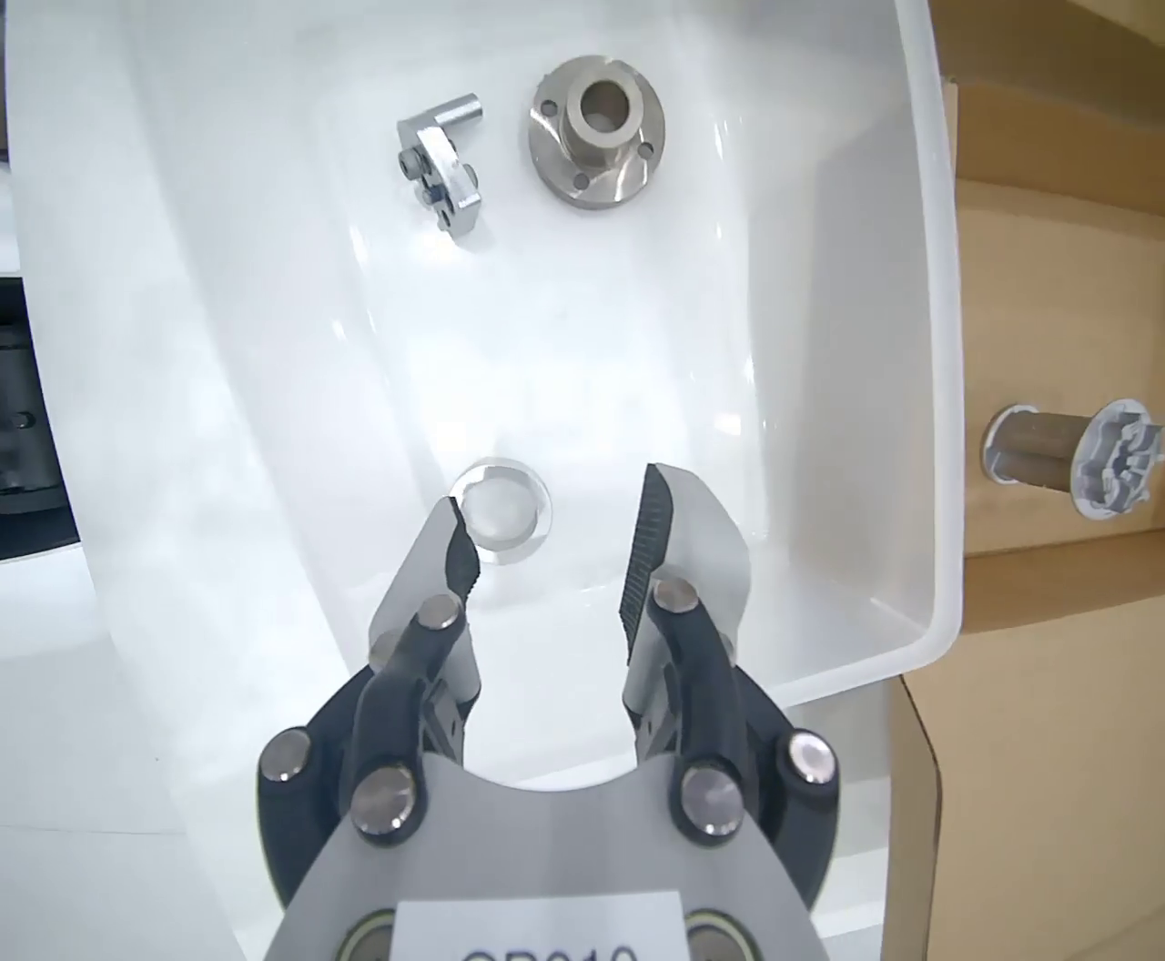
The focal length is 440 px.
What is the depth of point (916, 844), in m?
0.179
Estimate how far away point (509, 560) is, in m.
0.221
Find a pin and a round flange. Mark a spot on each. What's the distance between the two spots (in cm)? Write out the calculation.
Pin: pixel (442, 169), depth: about 16.2 cm
Round flange: pixel (598, 132), depth: about 16.2 cm
Offset in the image plane: about 6.1 cm
Depth offset = 16.2 - 16.2 = 0.0 cm
Straight-line distance = sqrt(offset in the image plane^2 + depth offset^2) = sqrt(6.1^2 + 0.0^2) = 6.1 cm
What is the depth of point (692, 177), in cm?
18.9
